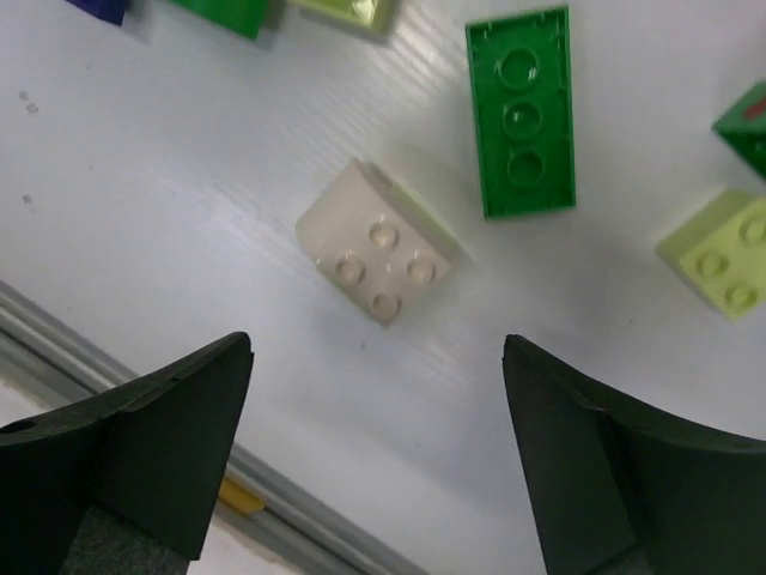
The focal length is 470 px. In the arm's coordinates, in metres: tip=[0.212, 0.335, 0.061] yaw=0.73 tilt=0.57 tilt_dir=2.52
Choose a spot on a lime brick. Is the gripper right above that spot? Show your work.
Lime brick: pixel (716, 250)
Going straight down, the gripper lands at: (380, 330)
Gap right in the picture ~ 0.111 m
Gap up in the picture ~ 0.027 m
Picture right, in the arm's axes = (cos(yaw), sin(yaw)) = (cos(0.73), sin(0.73)) = (0.745, 0.667)
Picture up, in the arm's axes = (-sin(yaw), cos(yaw)) = (-0.667, 0.745)
Move = gap right * picture right + gap up * picture up = 0.111 * (0.745, 0.667) + 0.027 * (-0.667, 0.745) = (0.065, 0.094) m
New position = tip + move = (0.212, 0.335) + (0.065, 0.094) = (0.277, 0.429) m
Length of the move = sqrt(0.065**2 + 0.094**2) = 0.114 m
Lined up (within 0.02 m)? 0.114 >= 0.02, so no
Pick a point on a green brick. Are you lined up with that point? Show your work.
Green brick: pixel (520, 53)
Going straight down, the gripper lands at: (380, 330)
Gap right in the picture ~ 0.042 m
Gap up in the picture ~ 0.089 m
Picture right, in the arm's axes = (cos(yaw), sin(yaw)) = (cos(0.73), sin(0.73)) = (0.745, 0.667)
Picture up, in the arm's axes = (-sin(yaw), cos(yaw)) = (-0.667, 0.745)
Move = gap right * picture right + gap up * picture up = 0.042 * (0.745, 0.667) + 0.089 * (-0.667, 0.745) = (-0.028, 0.094) m
New position = tip + move = (0.212, 0.335) + (-0.028, 0.094) = (0.184, 0.429) m
Length of the move = sqrt((-0.028)**2 + 0.094**2) = 0.098 m
Lined up (within 0.02 m)? 0.098 >= 0.02, so no
